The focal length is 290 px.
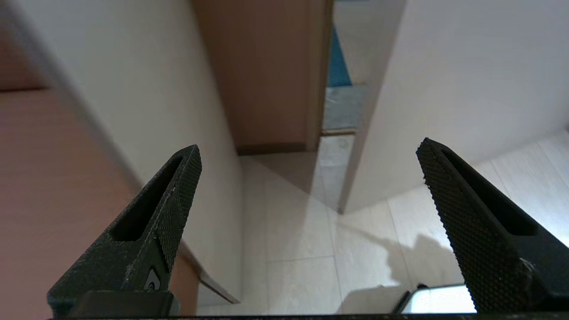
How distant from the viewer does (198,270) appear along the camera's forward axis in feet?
1.681
